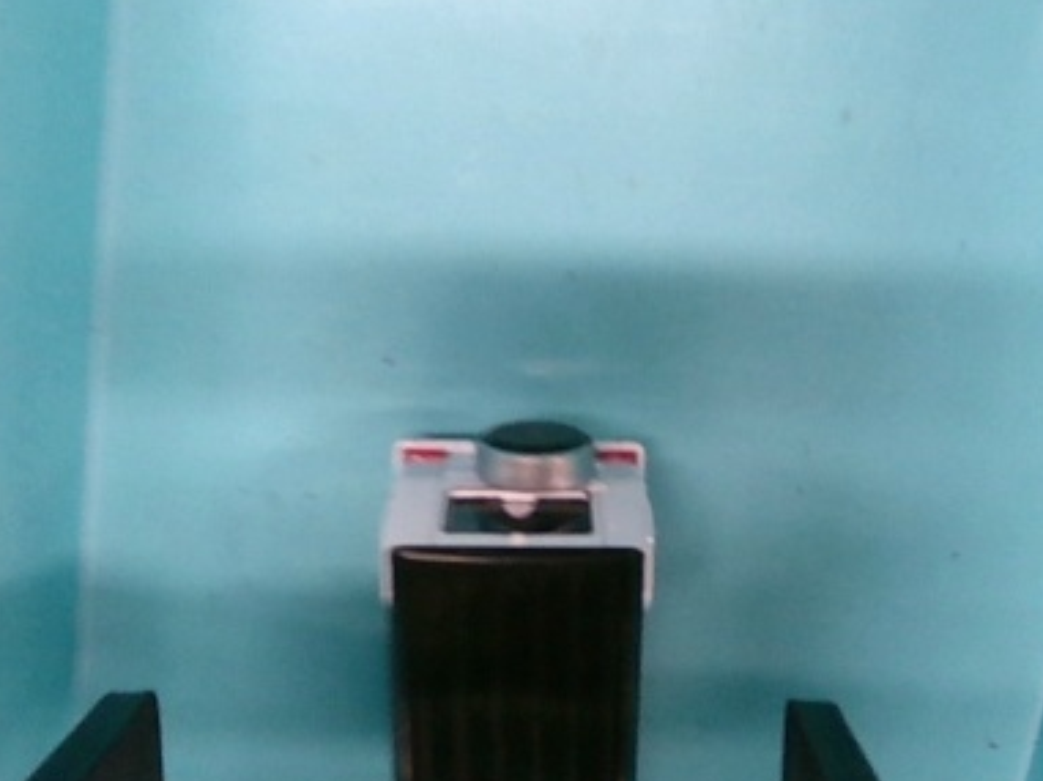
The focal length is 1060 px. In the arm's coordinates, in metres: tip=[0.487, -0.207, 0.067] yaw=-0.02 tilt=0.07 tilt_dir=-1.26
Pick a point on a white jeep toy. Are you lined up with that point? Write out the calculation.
White jeep toy: at (513, 711)
Where the gripper would land: (483, 687)
Gap right in the picture ≈ 0.005 m
Gap up in the picture ≈ -0.004 m
Picture right, in the arm's axes = (cos(yaw), sin(yaw)) = (cos(-0.02), sin(-0.02)) = (1.000, -0.020)
Picture up, in the arm's axes = (-sin(yaw), cos(yaw)) = (0.020, 1.000)
Move = gap right × picture right + gap up × picture up = 0.005 × (1.000, -0.020) + (-0.004) × (0.020, 1.000) = (0.005, -0.004) m
Target = tip + move = (0.487, -0.207) + (0.005, -0.004) = (0.492, -0.211) m
Distance to move = √(0.005² + (-0.004)²) = 0.006 m
Lined up (within 0.02 m)? 0.006 < 0.02, so yes
